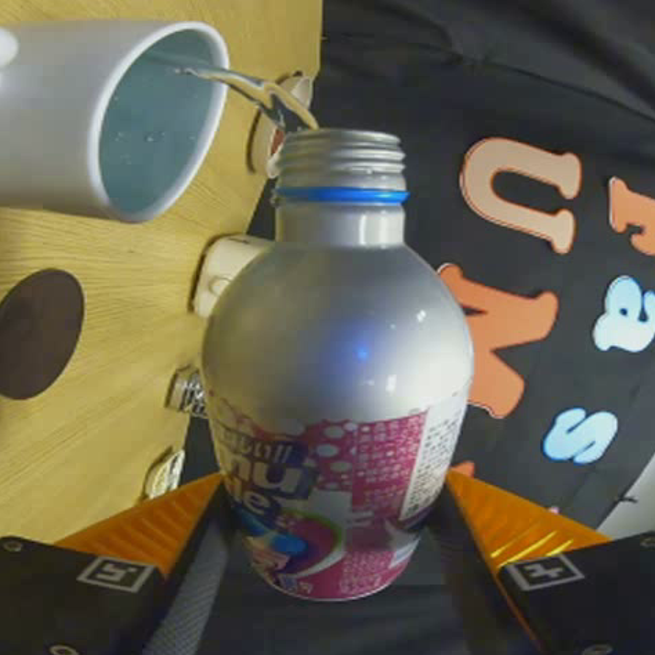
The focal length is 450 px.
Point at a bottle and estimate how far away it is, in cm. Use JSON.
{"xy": [336, 333], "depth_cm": 8.8}
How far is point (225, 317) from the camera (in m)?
0.098
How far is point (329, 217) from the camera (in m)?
0.095
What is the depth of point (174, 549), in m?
0.089
